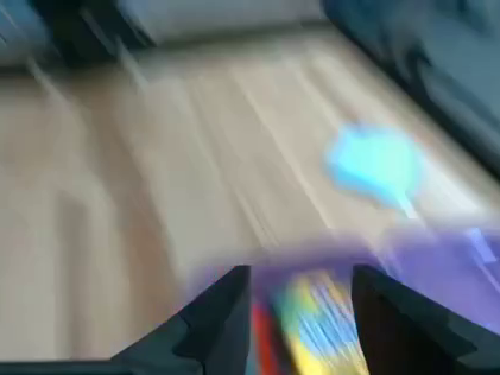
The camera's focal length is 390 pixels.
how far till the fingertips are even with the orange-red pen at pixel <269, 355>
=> 120 millimetres
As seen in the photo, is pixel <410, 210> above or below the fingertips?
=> above
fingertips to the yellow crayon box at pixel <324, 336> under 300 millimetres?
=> yes
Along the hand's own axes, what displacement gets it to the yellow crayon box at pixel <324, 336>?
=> 28 millimetres to the right / 125 millimetres down / 133 millimetres forward
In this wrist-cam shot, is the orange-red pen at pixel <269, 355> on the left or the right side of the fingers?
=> left
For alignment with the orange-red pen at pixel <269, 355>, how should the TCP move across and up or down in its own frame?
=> 12 millimetres to the left / 131 millimetres down
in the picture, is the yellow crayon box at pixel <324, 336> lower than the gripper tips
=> yes
